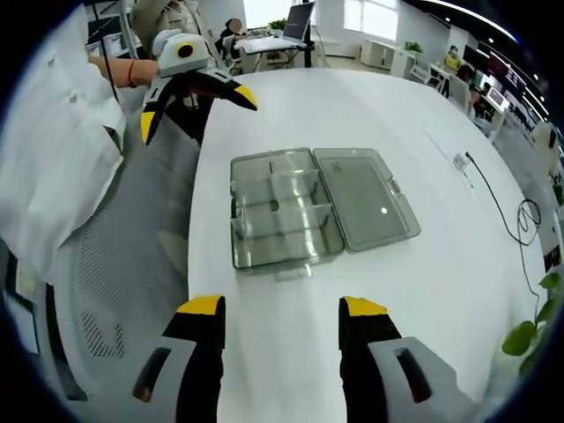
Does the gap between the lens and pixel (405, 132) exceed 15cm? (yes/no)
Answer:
Yes.
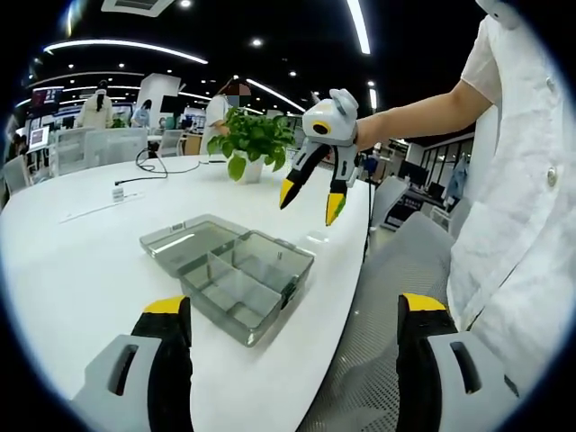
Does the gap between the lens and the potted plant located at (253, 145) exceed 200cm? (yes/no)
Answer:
No.
